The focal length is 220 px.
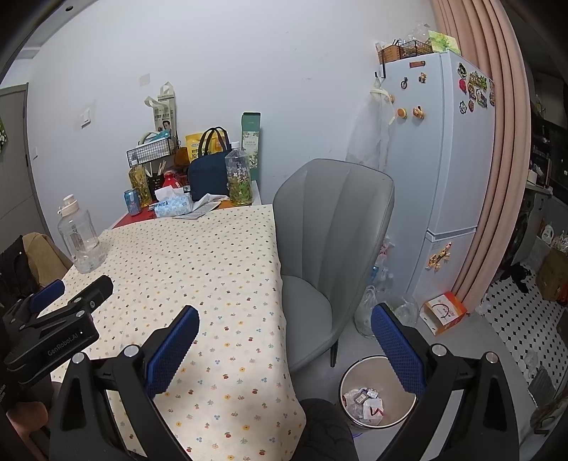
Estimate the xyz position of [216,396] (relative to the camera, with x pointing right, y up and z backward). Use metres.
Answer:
(-0.089, -0.203, -0.226)

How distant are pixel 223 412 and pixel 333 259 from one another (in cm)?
59.1

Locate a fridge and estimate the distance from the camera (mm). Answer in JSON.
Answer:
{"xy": [443, 159], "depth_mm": 686}

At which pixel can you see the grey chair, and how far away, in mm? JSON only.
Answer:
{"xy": [329, 227], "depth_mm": 734}

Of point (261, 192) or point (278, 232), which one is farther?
point (261, 192)

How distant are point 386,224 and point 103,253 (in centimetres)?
82.6

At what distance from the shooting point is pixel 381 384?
60.8 cm

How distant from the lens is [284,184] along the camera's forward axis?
813mm

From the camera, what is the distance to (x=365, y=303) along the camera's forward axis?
103.3 centimetres

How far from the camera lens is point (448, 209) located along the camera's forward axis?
77.8 centimetres

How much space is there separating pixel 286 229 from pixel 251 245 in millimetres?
309

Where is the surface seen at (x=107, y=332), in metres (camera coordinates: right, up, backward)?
(-0.343, -0.173, -0.292)

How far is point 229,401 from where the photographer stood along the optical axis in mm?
220

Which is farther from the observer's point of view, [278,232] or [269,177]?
[269,177]

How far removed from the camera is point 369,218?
1.790 ft

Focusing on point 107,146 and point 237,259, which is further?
point 107,146

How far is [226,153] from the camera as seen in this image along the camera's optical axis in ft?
2.58

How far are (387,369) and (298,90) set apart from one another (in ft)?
4.24

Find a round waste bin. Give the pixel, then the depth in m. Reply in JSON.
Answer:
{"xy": [376, 394], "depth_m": 0.619}

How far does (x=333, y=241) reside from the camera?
71.6 cm
